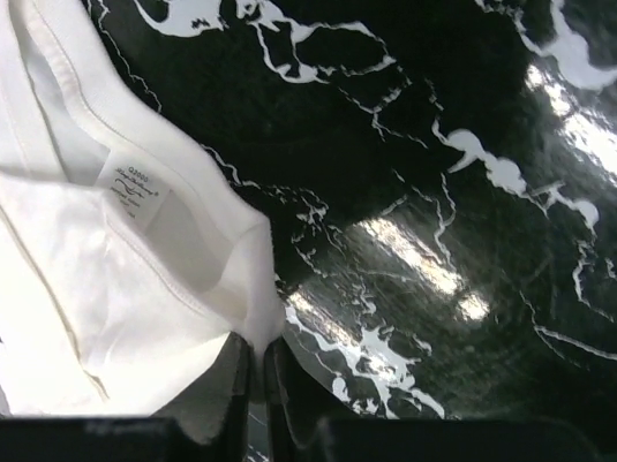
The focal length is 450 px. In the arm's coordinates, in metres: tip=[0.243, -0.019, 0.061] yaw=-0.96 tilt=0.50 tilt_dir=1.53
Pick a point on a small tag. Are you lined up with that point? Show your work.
Small tag: pixel (141, 195)
Where the gripper would land: (308, 265)
Error right in the picture ≈ -0.077 m
Error up in the picture ≈ 0.021 m
Picture right, in the arm's axes = (cos(yaw), sin(yaw)) = (cos(-0.96), sin(-0.96)) = (0.574, -0.819)
Picture up, in the arm's axes = (-sin(yaw), cos(yaw)) = (0.819, 0.574)
Move = error right * picture right + error up * picture up = -0.077 * (0.574, -0.819) + 0.021 * (0.819, 0.574) = (-0.027, 0.075) m
New position = tip + move = (0.243, -0.019) + (-0.027, 0.075) = (0.216, 0.056) m
Distance to move = sqrt((-0.027)^2 + 0.075^2) = 0.080 m
Lined up (within 0.02 m)? 0.080 >= 0.02, so no
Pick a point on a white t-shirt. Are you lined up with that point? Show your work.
White t-shirt: pixel (49, 196)
Where the gripper would land: (308, 265)
Error right in the picture ≈ -0.131 m
Error up in the picture ≈ 0.014 m
Picture right, in the arm's axes = (cos(yaw), sin(yaw)) = (cos(-0.96), sin(-0.96)) = (0.574, -0.819)
Picture up, in the arm's axes = (-sin(yaw), cos(yaw)) = (0.819, 0.574)
Move = error right * picture right + error up * picture up = -0.131 * (0.574, -0.819) + 0.014 * (0.819, 0.574) = (-0.064, 0.115) m
New position = tip + move = (0.243, -0.019) + (-0.064, 0.115) = (0.179, 0.096) m
Distance to move = sqrt((-0.064)^2 + 0.115^2) = 0.132 m
Lined up (within 0.02 m)? 0.132 >= 0.02, so no
